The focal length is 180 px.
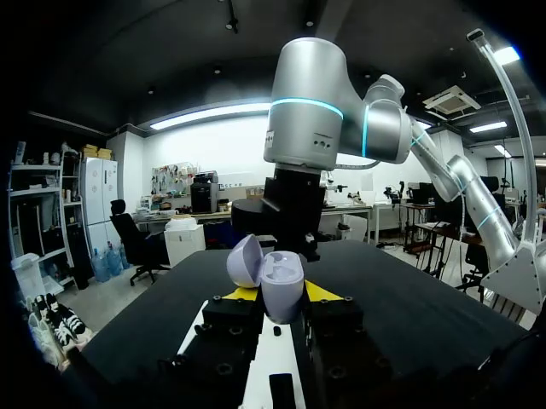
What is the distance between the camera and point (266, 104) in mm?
2484

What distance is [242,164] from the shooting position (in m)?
2.97

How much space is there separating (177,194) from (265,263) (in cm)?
344.7

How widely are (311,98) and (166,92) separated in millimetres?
3690

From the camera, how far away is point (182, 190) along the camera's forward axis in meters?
2.91

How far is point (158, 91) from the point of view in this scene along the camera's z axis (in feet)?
6.94

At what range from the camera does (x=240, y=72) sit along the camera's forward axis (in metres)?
2.23

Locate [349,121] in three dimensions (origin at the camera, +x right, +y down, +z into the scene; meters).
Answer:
(0.087, -0.128, 0.212)

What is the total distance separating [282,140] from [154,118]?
3.73 meters

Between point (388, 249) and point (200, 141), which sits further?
point (200, 141)

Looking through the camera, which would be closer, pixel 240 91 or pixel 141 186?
pixel 240 91

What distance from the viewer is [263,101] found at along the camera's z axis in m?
2.46

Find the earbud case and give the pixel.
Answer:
(281, 274)

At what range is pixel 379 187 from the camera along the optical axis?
3100 mm

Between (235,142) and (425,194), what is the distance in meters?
3.42

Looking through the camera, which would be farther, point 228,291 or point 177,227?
point 177,227

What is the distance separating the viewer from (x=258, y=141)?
9.727 feet

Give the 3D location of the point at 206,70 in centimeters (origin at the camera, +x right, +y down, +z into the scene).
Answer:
(-131.5, -239.3, 203.8)
